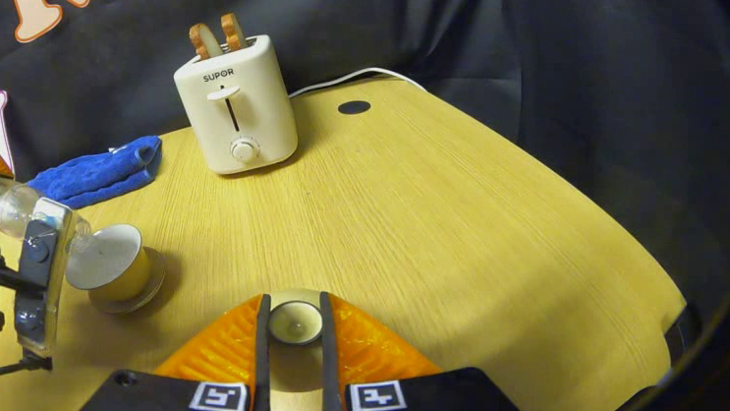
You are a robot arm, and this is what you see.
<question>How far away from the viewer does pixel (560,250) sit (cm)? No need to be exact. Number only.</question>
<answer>23</answer>
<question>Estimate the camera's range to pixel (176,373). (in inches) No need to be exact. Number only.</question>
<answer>3</answer>
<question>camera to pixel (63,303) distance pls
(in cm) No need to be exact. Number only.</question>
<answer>21</answer>
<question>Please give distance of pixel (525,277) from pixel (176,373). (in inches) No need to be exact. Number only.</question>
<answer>9</answer>
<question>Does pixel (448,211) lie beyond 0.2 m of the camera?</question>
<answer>yes</answer>
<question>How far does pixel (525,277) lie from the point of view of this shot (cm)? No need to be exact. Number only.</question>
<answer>22</answer>
